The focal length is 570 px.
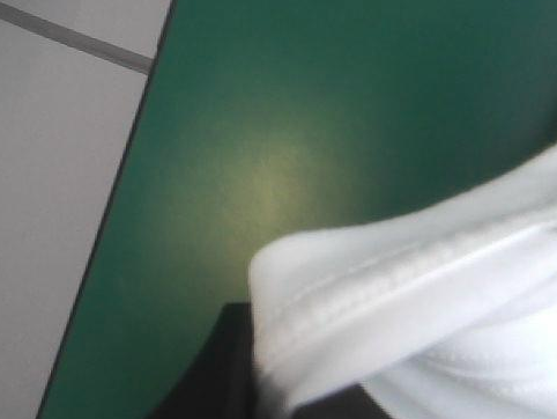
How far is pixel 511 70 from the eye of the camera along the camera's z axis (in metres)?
0.194

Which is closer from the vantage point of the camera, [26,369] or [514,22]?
[514,22]

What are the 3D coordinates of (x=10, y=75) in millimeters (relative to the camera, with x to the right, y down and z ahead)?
(-155, -78, 328)

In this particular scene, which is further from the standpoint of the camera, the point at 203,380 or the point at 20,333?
the point at 20,333

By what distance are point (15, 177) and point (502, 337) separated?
0.270 meters

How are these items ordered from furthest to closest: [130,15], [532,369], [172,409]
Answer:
[130,15]
[532,369]
[172,409]

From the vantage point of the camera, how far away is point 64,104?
12.42 inches

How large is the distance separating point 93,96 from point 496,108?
21.0cm

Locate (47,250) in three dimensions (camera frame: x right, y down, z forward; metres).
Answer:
(-0.129, 0.023, 0.319)

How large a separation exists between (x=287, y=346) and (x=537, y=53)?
0.147m

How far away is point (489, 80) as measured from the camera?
197 mm

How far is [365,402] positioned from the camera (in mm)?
81

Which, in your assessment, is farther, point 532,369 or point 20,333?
point 20,333

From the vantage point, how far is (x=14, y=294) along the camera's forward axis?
326mm

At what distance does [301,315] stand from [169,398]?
0.115 ft

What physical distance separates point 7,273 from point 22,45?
13.1 cm

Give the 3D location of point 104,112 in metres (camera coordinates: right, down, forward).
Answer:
(-0.094, -0.052, 0.307)

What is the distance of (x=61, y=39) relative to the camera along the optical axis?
1.075 feet

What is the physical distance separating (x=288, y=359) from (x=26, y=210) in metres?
0.274

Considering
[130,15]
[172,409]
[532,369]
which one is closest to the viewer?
[172,409]

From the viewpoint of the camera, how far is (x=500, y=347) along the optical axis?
0.595ft

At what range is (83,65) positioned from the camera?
311 mm

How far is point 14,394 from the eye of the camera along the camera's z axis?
0.325 meters
